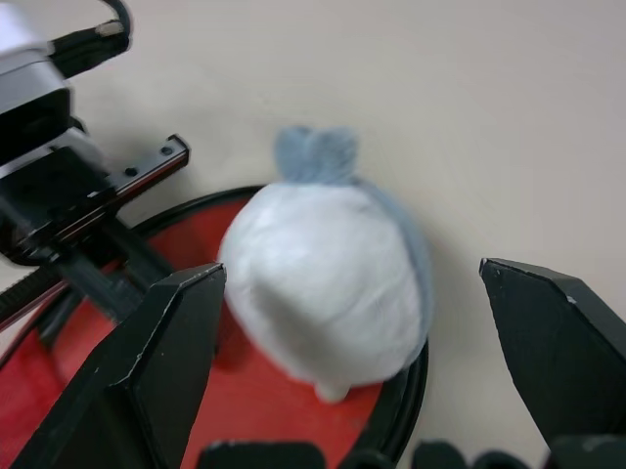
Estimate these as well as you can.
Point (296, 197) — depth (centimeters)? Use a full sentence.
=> The distance between the lens and point (296, 197) is 12.6 cm.
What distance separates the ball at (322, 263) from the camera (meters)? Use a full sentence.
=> Seen from the camera, the ball at (322, 263) lies at a depth of 0.113 m.
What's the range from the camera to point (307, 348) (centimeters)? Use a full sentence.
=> Point (307, 348) lies at roughly 12.2 cm from the camera.
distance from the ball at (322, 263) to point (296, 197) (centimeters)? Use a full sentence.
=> The distance of the ball at (322, 263) from point (296, 197) is about 2.6 cm.
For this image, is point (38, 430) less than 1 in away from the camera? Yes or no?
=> No.
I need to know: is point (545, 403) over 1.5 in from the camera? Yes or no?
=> Yes.
